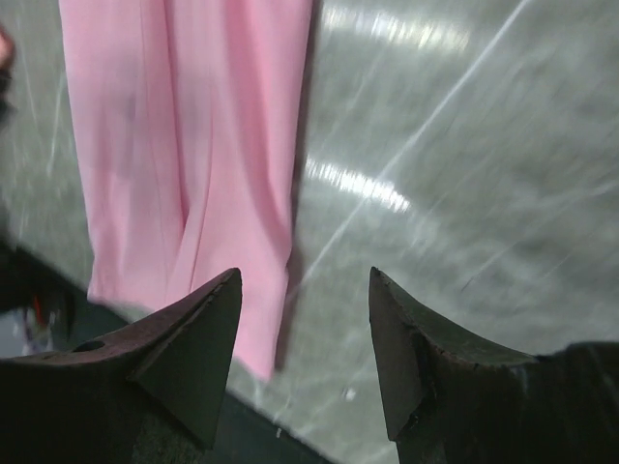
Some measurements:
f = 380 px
Operator: I'd like the distance from the camera to the spot at (360, 204).
Robot: 23.0 cm
Operator: Check: the spot at (82, 169) nearer than 20 cm to camera? (Y/N)
Robot: N
Operator: Need to know the nearer one: the spot at (429, 148) or the spot at (266, 200).
Robot: the spot at (429, 148)
